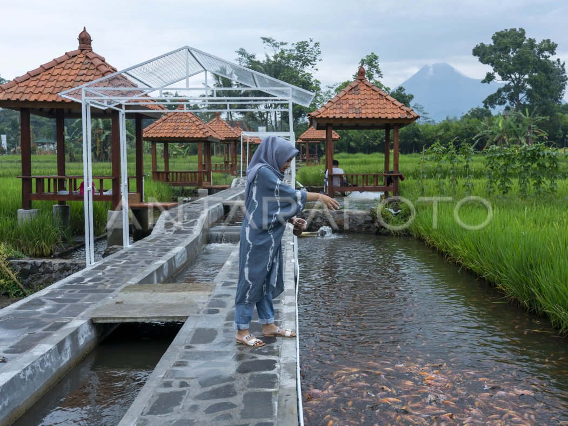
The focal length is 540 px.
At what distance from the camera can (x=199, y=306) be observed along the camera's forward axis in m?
4.79

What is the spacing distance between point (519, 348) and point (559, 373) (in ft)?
1.77

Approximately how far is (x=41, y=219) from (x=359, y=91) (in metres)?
7.55

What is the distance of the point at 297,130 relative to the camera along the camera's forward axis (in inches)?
1654

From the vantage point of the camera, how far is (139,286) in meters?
5.48

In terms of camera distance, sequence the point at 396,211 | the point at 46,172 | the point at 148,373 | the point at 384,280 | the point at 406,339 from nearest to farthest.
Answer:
the point at 148,373
the point at 406,339
the point at 384,280
the point at 396,211
the point at 46,172

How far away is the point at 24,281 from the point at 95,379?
3.79 meters

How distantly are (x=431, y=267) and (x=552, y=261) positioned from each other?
2.78m

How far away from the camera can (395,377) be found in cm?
410

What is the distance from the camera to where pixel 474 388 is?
153 inches

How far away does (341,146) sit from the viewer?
41.0 metres

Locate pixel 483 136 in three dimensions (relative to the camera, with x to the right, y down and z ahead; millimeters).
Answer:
(12331, -4728, 33313)

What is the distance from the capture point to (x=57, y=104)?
909 centimetres

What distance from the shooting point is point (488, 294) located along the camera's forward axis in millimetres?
6484

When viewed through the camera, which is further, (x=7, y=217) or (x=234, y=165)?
(x=234, y=165)

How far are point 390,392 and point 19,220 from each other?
747cm

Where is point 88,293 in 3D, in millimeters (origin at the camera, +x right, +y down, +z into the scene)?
(-1871, 770, 5270)

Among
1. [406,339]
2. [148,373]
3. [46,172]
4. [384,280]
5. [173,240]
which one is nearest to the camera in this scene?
[148,373]

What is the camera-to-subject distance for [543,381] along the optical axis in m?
4.00

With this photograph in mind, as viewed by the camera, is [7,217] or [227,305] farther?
[7,217]

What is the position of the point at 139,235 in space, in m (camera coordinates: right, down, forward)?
(-2.82, 0.45, 10.67)

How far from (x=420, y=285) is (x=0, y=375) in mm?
5032

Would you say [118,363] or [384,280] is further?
[384,280]
